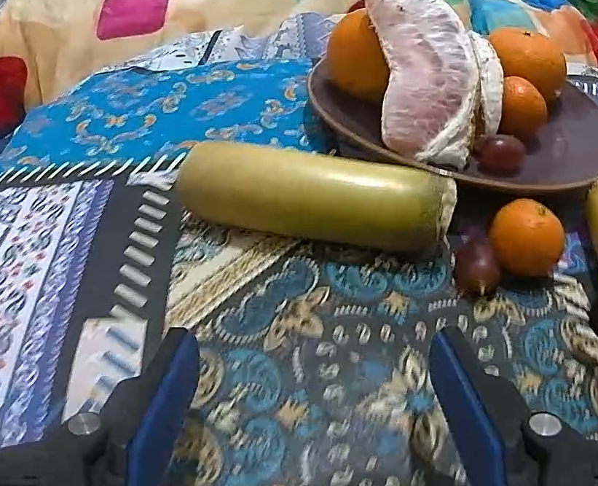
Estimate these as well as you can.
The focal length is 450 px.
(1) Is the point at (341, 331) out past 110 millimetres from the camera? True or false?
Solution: true
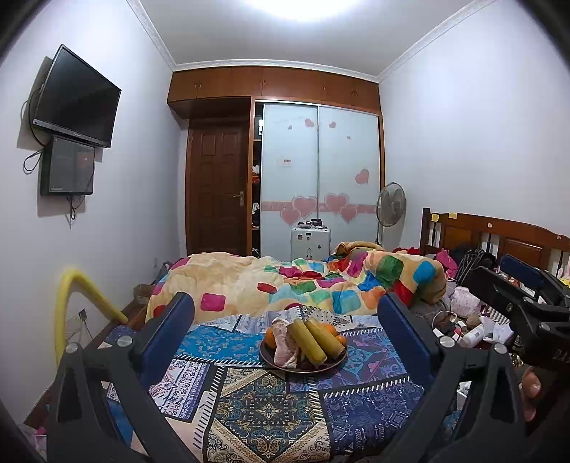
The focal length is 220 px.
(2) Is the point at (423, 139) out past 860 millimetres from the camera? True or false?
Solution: true
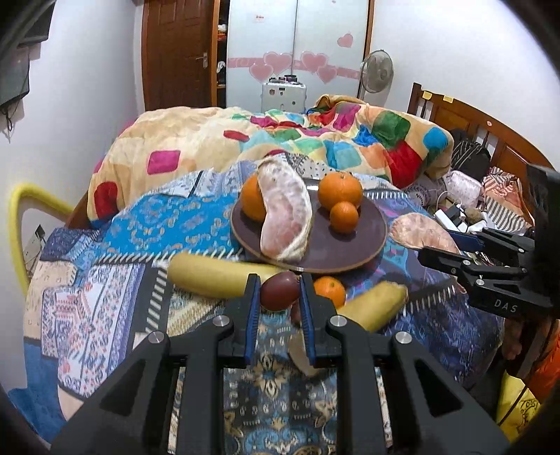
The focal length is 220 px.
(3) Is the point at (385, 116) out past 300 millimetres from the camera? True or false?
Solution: true
